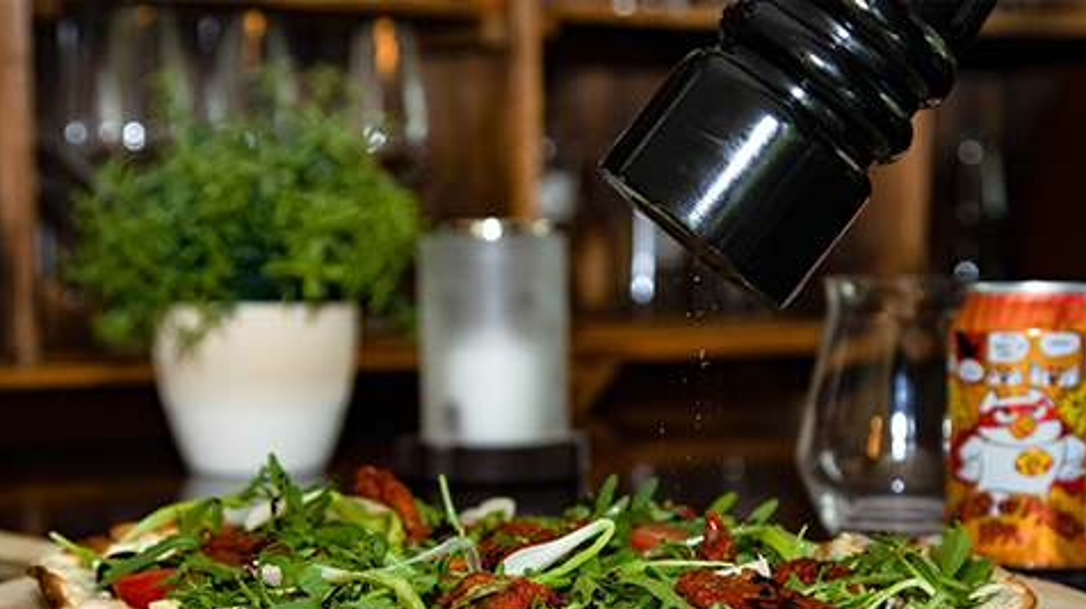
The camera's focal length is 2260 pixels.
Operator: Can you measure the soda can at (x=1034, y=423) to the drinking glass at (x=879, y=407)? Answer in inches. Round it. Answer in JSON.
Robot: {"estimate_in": 3}
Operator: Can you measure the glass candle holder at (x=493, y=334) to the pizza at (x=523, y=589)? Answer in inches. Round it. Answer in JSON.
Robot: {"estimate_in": 21}
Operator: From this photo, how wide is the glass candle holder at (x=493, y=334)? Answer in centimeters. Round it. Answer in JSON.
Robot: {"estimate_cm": 8}
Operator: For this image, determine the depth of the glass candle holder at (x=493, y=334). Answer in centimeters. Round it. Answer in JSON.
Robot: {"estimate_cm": 125}
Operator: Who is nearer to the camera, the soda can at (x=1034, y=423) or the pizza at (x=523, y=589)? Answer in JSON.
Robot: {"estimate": "pizza"}
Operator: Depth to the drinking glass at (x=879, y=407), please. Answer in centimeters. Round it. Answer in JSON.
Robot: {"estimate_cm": 95}
